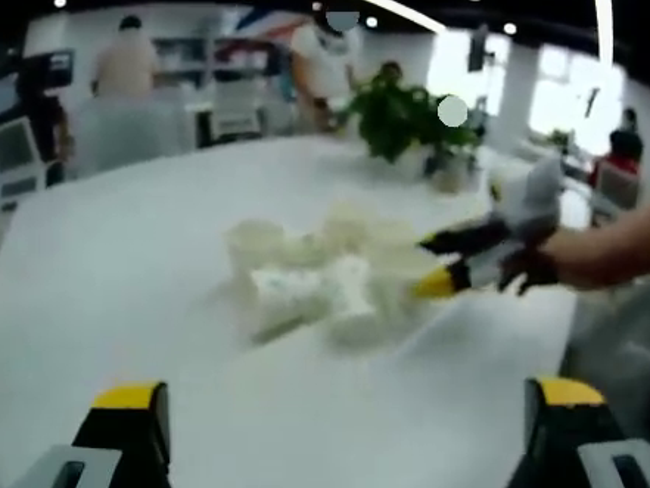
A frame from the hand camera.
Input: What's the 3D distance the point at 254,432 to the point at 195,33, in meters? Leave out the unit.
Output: 5.434
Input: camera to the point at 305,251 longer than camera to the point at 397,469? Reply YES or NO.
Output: YES
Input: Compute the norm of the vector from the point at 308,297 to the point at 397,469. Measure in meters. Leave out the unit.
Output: 0.201
